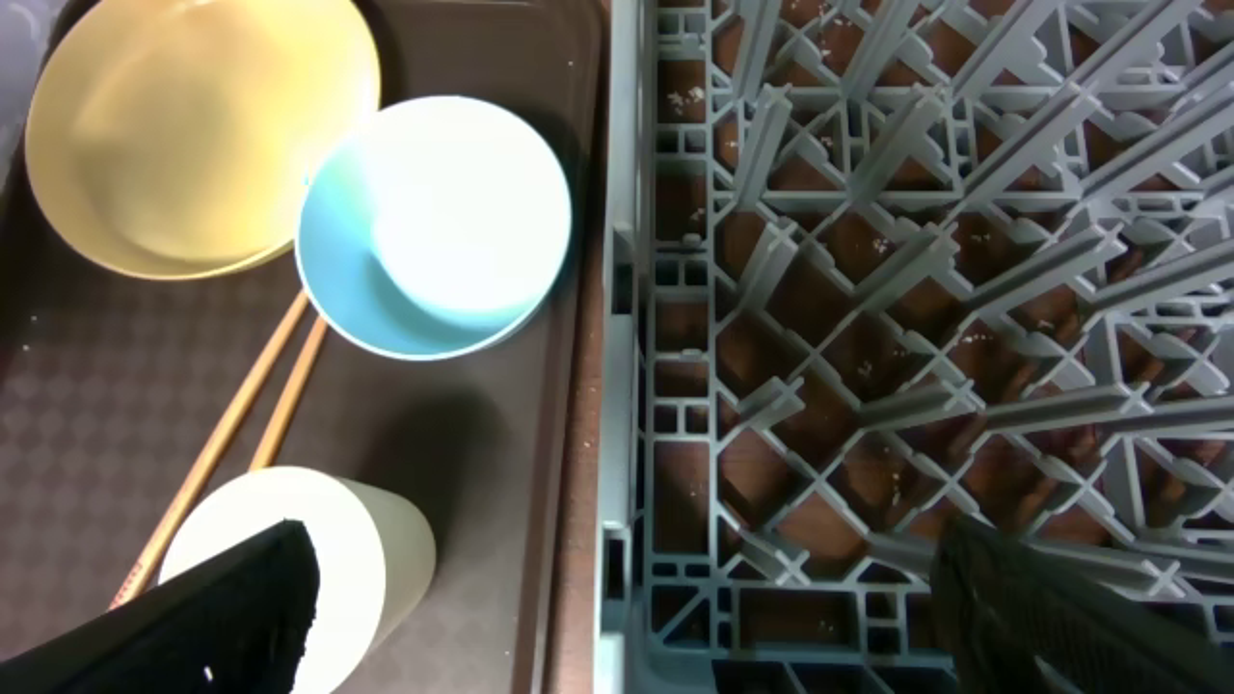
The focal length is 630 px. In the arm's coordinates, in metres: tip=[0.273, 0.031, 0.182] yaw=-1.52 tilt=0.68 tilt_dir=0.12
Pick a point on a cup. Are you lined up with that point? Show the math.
Cup: at (367, 550)
Going straight down, the gripper lands at: (631, 540)
Error right in the image ≈ -0.085 m
Error up in the image ≈ -0.005 m
Image right, in the arm's axes = (cos(yaw), sin(yaw)) = (cos(-1.52), sin(-1.52)) = (0.051, -0.999)
Image up, in the arm's axes = (-sin(yaw), cos(yaw)) = (0.999, 0.051)
Move = error right · image right + error up · image up = -0.085 · (0.051, -0.999) + (-0.005) · (0.999, 0.051) = (-0.009, 0.085) m
Goal = tip + move = (0.273, 0.031) + (-0.009, 0.085) = (0.264, 0.116) m
Length of the move = √((-0.009)² + 0.085²) = 0.085 m
Lined up (within 0.02 m)? 0.085 ≥ 0.02, so no
